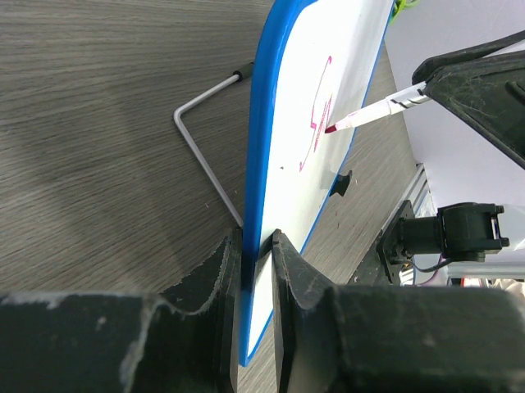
Report the distance the small blue-rimmed whiteboard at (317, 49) lies ahead of the fingertips along the gripper's heading.
[A] 3.2 cm [B] 5.0 cm
Answer: [A] 3.2 cm
State the lateral offset of the small blue-rimmed whiteboard with respect to the gripper tips.
[A] 2.3 cm to the left [B] 2.3 cm to the right
Answer: [B] 2.3 cm to the right
